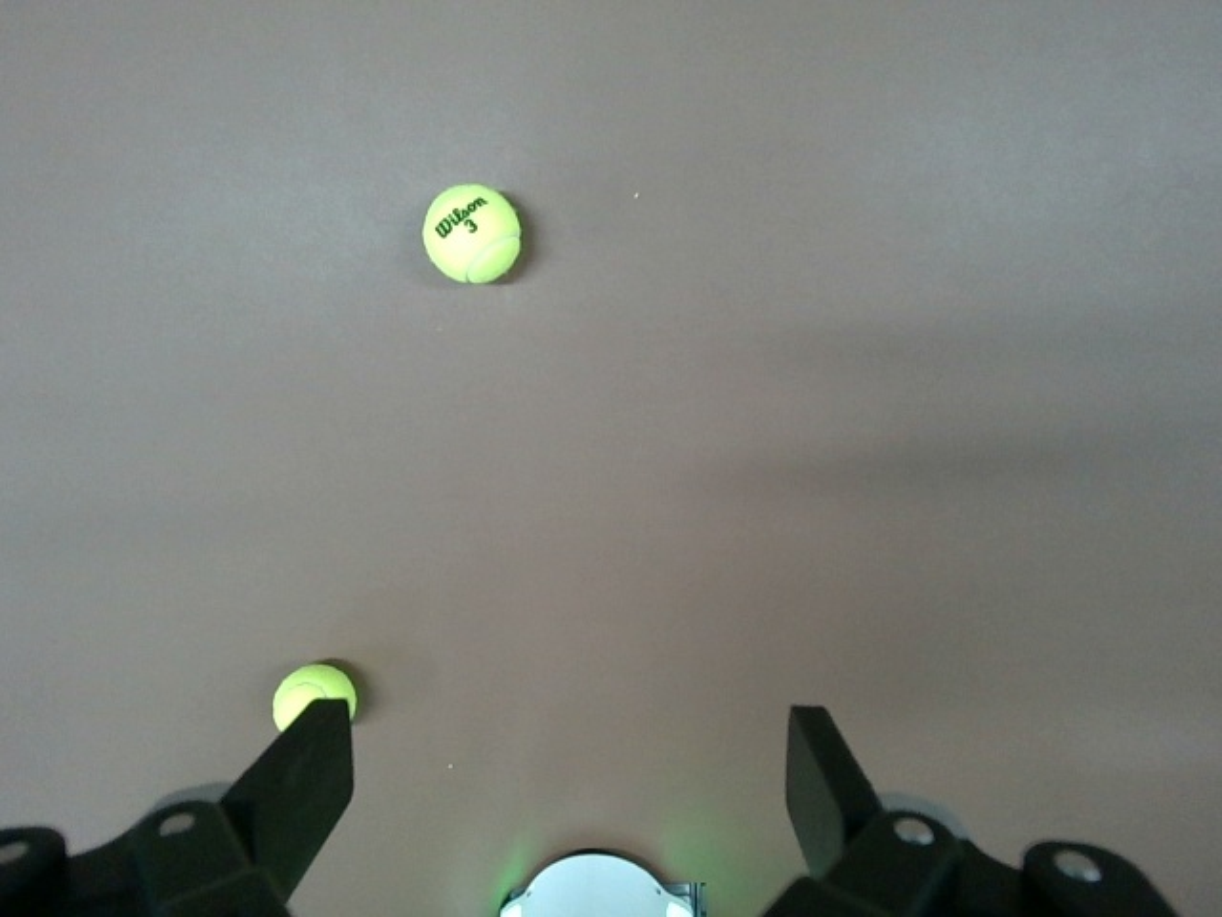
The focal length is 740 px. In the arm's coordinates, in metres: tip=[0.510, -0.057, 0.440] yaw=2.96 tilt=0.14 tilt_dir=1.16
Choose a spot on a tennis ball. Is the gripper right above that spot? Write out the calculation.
Tennis ball: at (472, 230)
Spot straight below the gripper: (621, 419)
Gap right in the image ≈ -0.098 m
Gap up in the image ≈ 0.144 m
Image right, in the arm's axes = (cos(yaw), sin(yaw)) = (cos(2.96), sin(2.96)) = (-0.984, 0.181)
Image up, in the arm's axes = (-sin(yaw), cos(yaw)) = (-0.181, -0.984)
Move = gap right · image right + gap up · image up = -0.098 · (-0.984, 0.181) + 0.144 · (-0.181, -0.984) = (0.070, -0.159) m
Goal = tip + move = (0.510, -0.057) + (0.070, -0.159) = (0.580, -0.216) m
Distance to move = √(0.070² + (-0.159)²) = 0.174 m
Lined up (within 0.02 m)? 0.174 ≥ 0.02, so no
